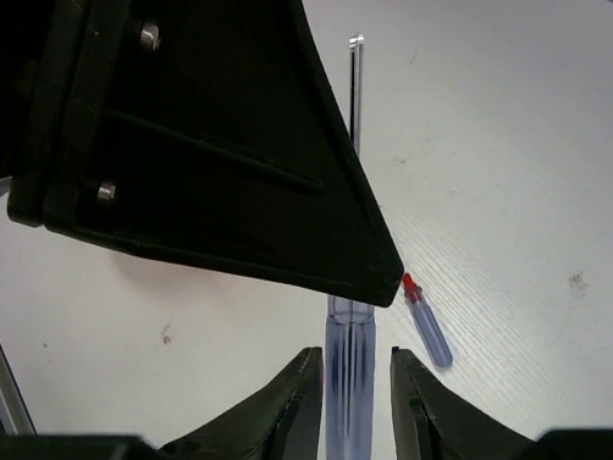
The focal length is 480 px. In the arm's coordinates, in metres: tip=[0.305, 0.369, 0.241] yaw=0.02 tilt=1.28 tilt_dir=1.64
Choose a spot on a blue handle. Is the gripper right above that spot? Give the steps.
Blue handle: pixel (349, 404)
Going straight down, the gripper lands at: (354, 358)
Gap right in the image ≈ -0.003 m
Gap up in the image ≈ -0.012 m
Image right, in the arm's axes = (cos(yaw), sin(yaw)) = (cos(0.02), sin(0.02)) = (1.000, 0.020)
Image up, in the arm's axes = (-sin(yaw), cos(yaw)) = (-0.020, 1.000)
Move = gap right × image right + gap up × image up = -0.003 × (1.000, 0.020) + (-0.012) × (-0.020, 1.000) = (-0.003, -0.012) m
Goal = tip + move = (0.305, 0.369) + (-0.003, -0.012) = (0.302, 0.357) m
Distance to move = √((-0.003)² + (-0.012)²) = 0.012 m
Lined up (within 0.02 m)? 0.012 < 0.02, so yes
